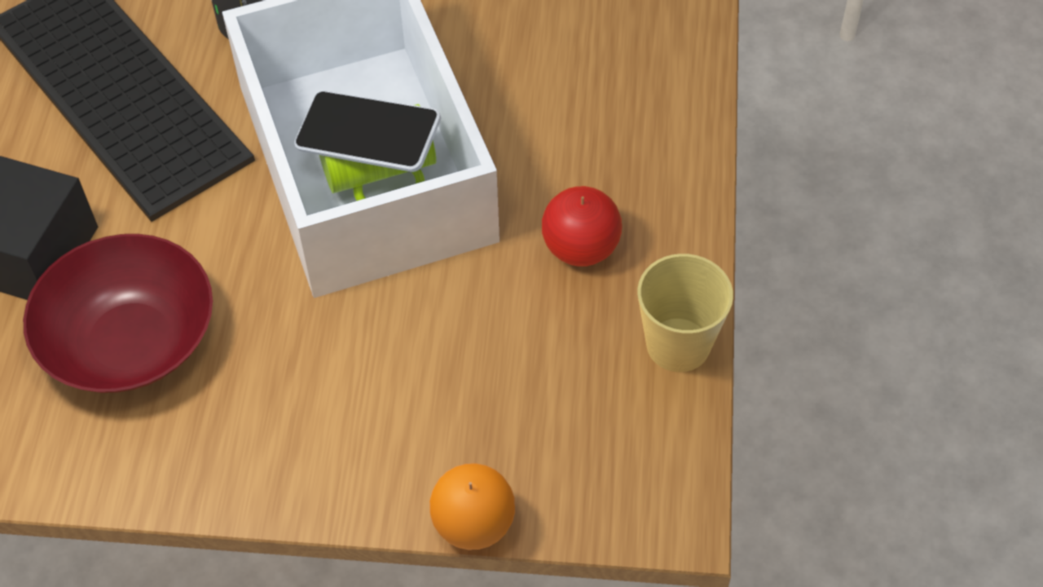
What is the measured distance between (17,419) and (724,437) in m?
0.682

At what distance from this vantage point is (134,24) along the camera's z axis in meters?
1.788

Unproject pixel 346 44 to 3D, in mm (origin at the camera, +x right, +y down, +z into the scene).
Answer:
(-193, -275, 1740)

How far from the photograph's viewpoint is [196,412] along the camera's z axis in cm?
152.3

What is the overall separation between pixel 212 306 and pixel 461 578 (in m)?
0.911

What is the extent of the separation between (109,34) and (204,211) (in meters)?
0.272

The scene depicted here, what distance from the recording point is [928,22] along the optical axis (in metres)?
2.917

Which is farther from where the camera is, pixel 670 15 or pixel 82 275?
pixel 670 15

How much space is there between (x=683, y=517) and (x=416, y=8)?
602mm

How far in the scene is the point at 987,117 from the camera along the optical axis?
2789 mm

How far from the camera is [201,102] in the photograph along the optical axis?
1.723 m

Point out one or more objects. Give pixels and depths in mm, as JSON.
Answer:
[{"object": "keyboard", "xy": [124, 99], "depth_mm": 1722}, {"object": "phone", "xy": [368, 130], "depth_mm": 1575}]

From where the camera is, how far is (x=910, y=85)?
283.3 centimetres

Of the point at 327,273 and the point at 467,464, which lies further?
the point at 327,273

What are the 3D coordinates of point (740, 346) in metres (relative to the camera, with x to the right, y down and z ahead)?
(0.352, 0.085, 2.532)

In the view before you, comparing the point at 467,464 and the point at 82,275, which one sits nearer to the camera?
the point at 467,464

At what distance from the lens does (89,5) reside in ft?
5.925

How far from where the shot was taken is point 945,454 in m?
2.419
